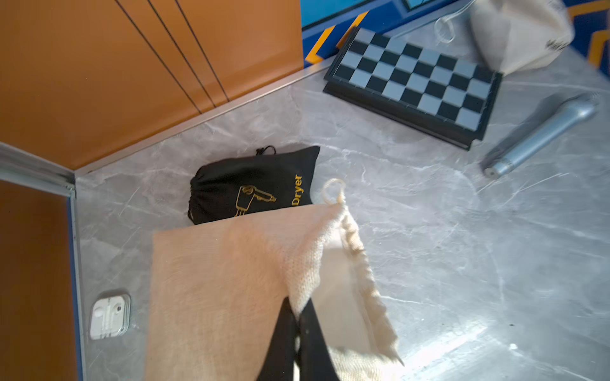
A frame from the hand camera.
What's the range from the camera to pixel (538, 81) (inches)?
17.7in
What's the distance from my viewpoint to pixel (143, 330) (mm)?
368mm
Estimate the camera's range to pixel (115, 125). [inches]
17.8in
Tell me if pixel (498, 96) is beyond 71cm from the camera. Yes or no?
No
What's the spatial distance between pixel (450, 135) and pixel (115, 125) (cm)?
68.2cm
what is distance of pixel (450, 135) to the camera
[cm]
40.9cm
